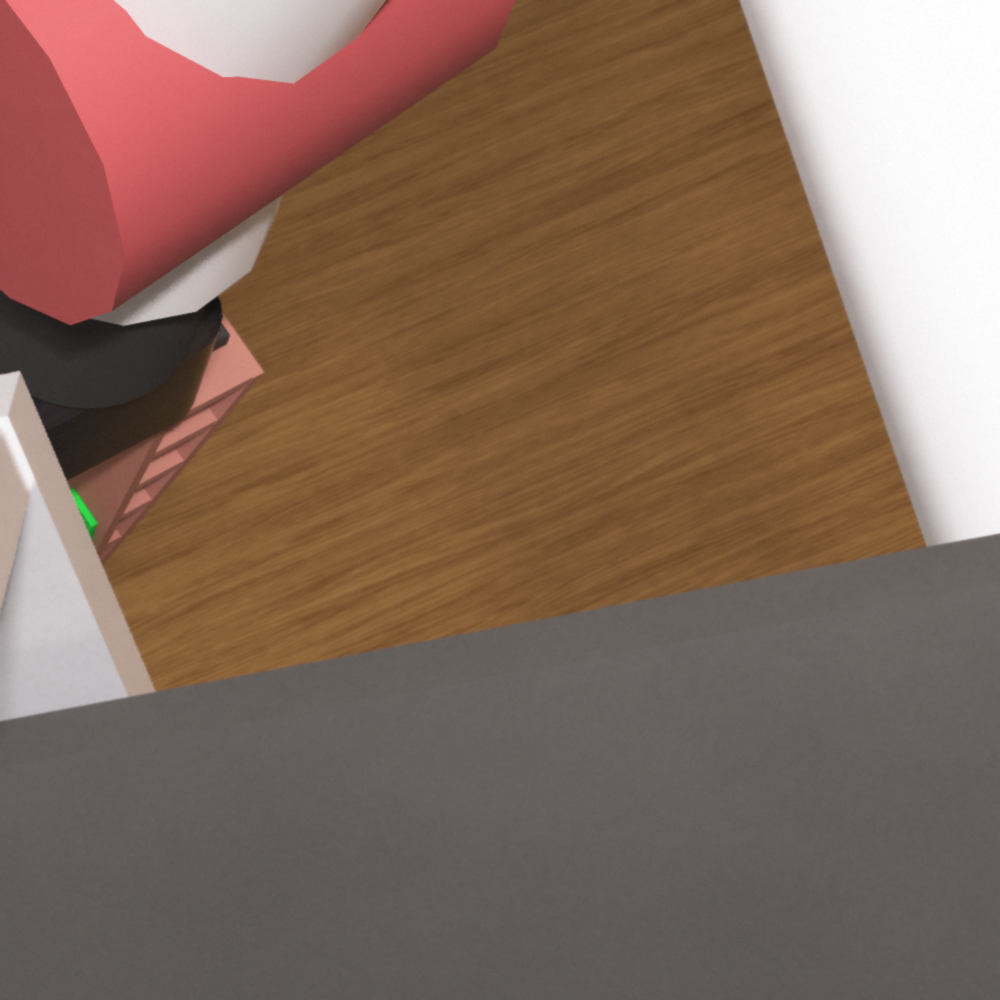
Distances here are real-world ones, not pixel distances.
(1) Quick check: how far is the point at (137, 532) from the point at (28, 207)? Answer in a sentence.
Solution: The distance separating the point at (137, 532) and the point at (28, 207) is roughly 1.9 meters.
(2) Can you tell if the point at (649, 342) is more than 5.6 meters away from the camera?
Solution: No.
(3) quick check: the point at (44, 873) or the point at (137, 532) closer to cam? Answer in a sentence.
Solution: Of the point at (44, 873) and the point at (137, 532), the lower depth value goes to the point at (44, 873).
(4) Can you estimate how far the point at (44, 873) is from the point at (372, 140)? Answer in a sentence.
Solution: The real-world distance between the point at (372, 140) and the point at (44, 873) is approximately 2.5 meters.
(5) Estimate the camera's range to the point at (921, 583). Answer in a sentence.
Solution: The camera sees the point at (921, 583) at a depth of 0.3 meters.
